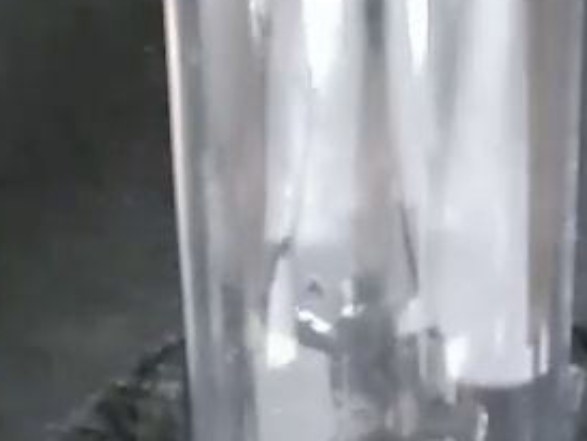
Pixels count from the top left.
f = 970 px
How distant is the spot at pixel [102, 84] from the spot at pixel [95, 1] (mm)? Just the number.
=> 11
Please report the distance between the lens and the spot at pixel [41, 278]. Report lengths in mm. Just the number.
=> 147
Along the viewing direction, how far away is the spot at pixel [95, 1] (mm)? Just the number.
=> 133
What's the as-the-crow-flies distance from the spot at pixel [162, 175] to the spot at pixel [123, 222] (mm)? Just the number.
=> 9
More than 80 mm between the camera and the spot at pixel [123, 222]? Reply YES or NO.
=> YES.
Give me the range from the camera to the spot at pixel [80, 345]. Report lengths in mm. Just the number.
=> 150
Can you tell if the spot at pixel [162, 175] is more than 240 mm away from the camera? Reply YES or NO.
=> NO.
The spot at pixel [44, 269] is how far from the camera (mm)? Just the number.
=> 147
